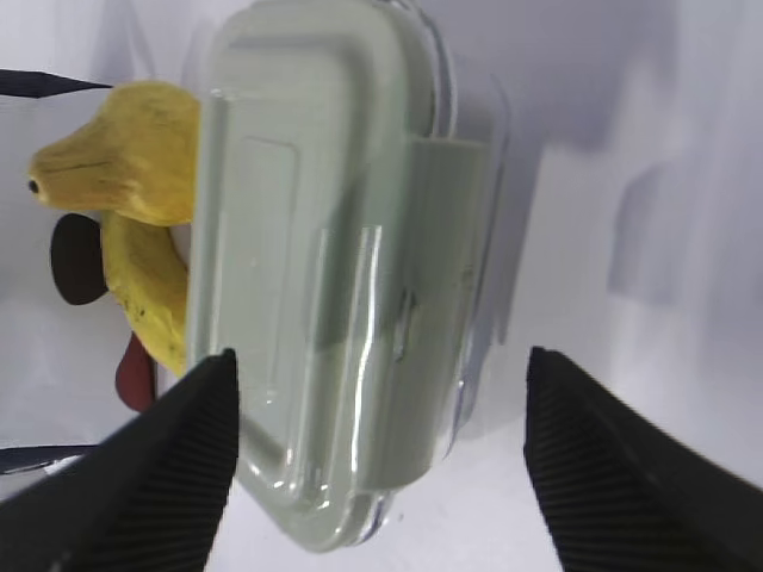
The fingertips will meet the banana @ (128, 163) after a gripper-frame move of 107 millimeters to the left, 6 millimeters up and 156 millimeters forward.
